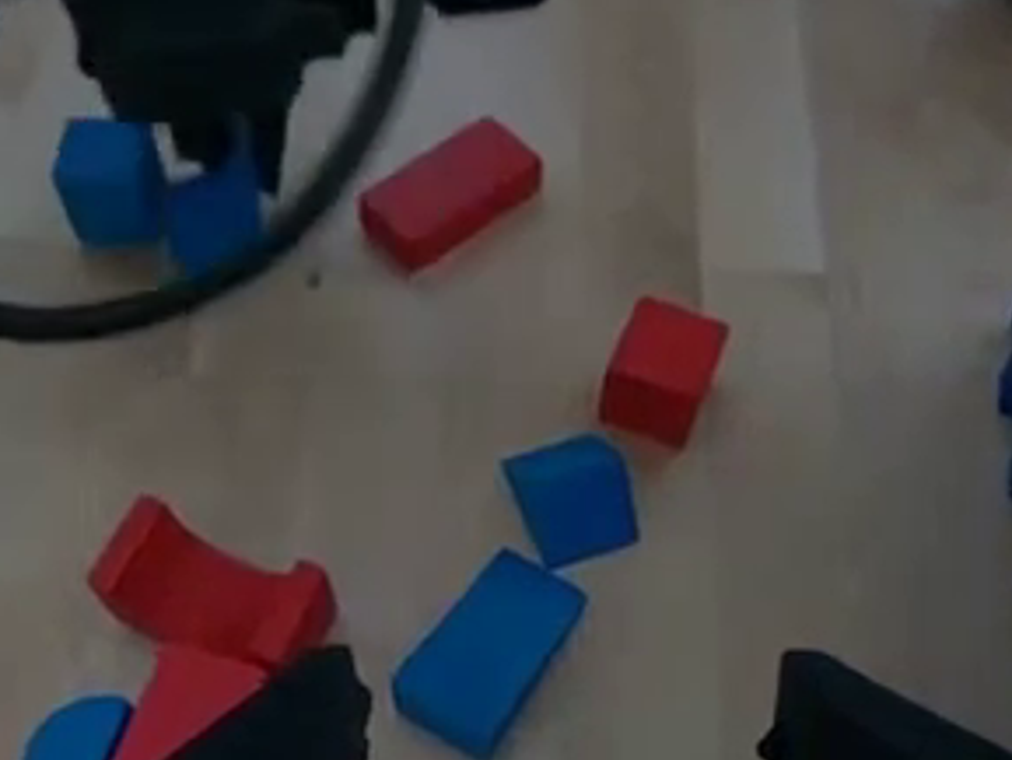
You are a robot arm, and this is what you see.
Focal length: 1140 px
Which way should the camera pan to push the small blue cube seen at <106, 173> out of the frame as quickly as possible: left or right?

right

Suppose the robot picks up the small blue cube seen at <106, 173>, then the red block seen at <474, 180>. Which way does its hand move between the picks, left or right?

right

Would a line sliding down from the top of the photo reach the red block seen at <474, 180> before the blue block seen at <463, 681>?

yes

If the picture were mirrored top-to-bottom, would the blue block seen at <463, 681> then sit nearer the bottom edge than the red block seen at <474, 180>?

no

